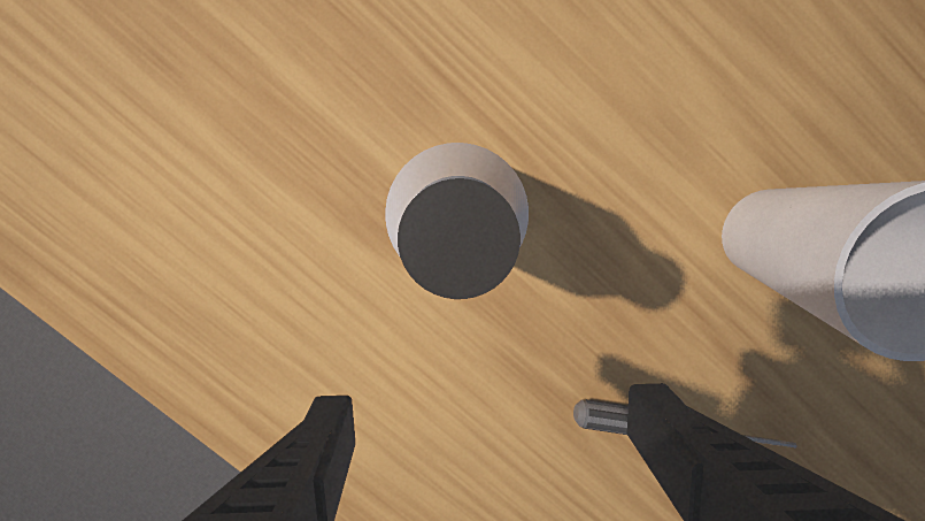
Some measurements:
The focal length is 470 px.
Measured in the wrist cam image, the screwdriver's vertical distance from the end effector's aim line is 89 millimetres down.
To reach the screwdriver, the hand has to go right.
The gripper's remaining advance to be level with the cup is 76 millimetres.
With respect to the fingers, the cup is located on the right.
The screwdriver lies ahead of the gripper tips, along the gripper axis, by 140 millimetres.
To center on the spot at (902, 131), the arm must translate right.
